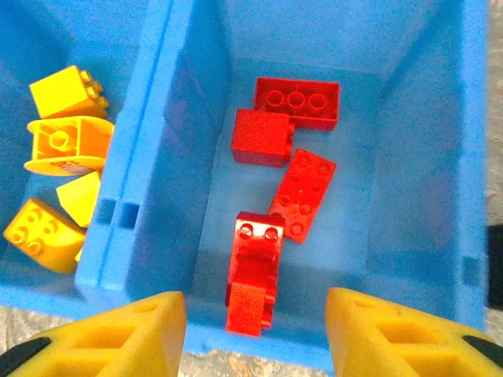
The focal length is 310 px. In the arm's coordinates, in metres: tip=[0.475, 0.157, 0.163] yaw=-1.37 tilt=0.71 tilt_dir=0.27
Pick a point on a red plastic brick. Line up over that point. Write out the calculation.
Red plastic brick: at (310, 101)
Where the gripper would land: (263, 291)
Error right in the image ≈ 0.038 m
Error up in the image ≈ 0.134 m
Image right, in the arm's axes = (cos(yaw), sin(yaw)) = (cos(-1.37), sin(-1.37)) = (0.199, -0.980)
Image up, in the arm's axes = (-sin(yaw), cos(yaw)) = (0.980, 0.199)
Move = error right × image right + error up × image up = 0.038 × (0.199, -0.980) + 0.134 × (0.980, 0.199) = (0.139, -0.011) m
Target = tip + move = (0.475, 0.157) + (0.139, -0.011) = (0.614, 0.146) m
Distance to move = √(0.139² + (-0.011)²) = 0.139 m
Already lined up (within 0.02 m)? 0.139 ≥ 0.02, so no
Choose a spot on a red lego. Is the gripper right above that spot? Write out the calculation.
Red lego: at (262, 137)
Where the gripper would land: (263, 291)
Error right in the image ≈ 0.001 m
Error up in the image ≈ 0.103 m
Image right, in the arm's axes = (cos(yaw), sin(yaw)) = (cos(-1.37), sin(-1.37)) = (0.199, -0.980)
Image up, in the arm's axes = (-sin(yaw), cos(yaw)) = (0.980, 0.199)
Move = error right × image right + error up × image up = 0.001 × (0.199, -0.980) + 0.103 × (0.980, 0.199) = (0.101, 0.020) m
Target = tip + move = (0.475, 0.157) + (0.101, 0.020) = (0.576, 0.177) m
Distance to move = √(0.101² + 0.020²) = 0.103 m
Lined up (within 0.02 m)? 0.103 ≥ 0.02, so no
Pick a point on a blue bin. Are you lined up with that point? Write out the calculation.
Blue bin: at (397, 236)
Where the gripper would land: (263, 291)
Error right in the image ≈ 0.081 m
Error up in the image ≈ 0.030 m
Image right, in the arm's axes = (cos(yaw), sin(yaw)) = (cos(-1.37), sin(-1.37)) = (0.199, -0.980)
Image up, in the arm's axes = (-sin(yaw), cos(yaw)) = (0.980, 0.199)
Move = error right × image right + error up × image up = 0.081 × (0.199, -0.980) + 0.030 × (0.980, 0.199) = (0.046, -0.073) m
Target = tip + move = (0.475, 0.157) + (0.046, -0.073) = (0.521, 0.084) m
Distance to move = √(0.046² + (-0.073)²) = 0.086 m
Lined up (within 0.02 m)? 0.086 ≥ 0.02, so no
